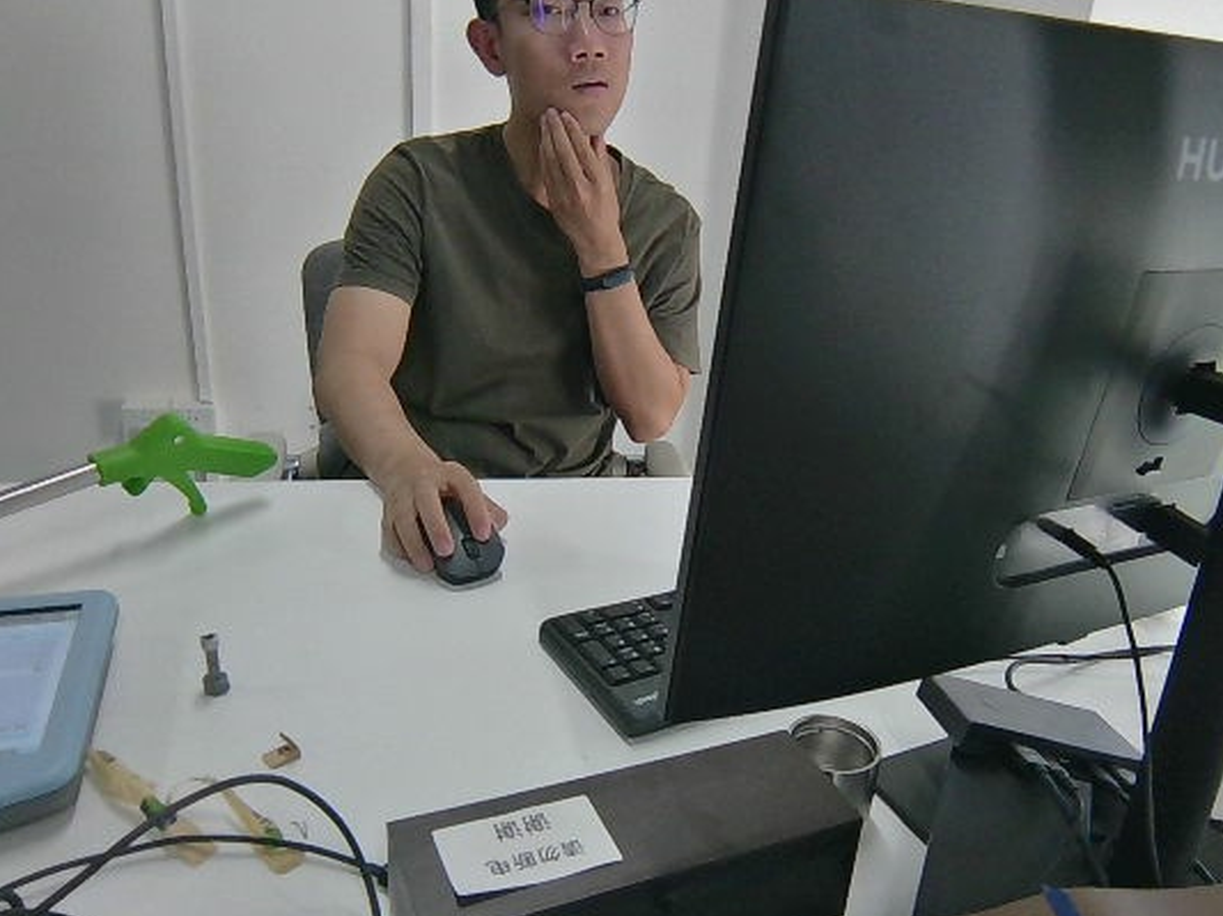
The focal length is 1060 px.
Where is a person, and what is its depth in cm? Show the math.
Position in the image: (517, 237)
Edges: (331, 266), (698, 266)
Size in pixels = 698 - 331 = 367 px
Physical size ≈ 45.2 cm
Depth = focal length * physical size / size in pixels = 1060 * 45.2 / 367 = 130.6 cm
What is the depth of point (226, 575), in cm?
83.8
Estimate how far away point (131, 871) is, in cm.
55.7
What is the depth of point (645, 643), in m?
0.77
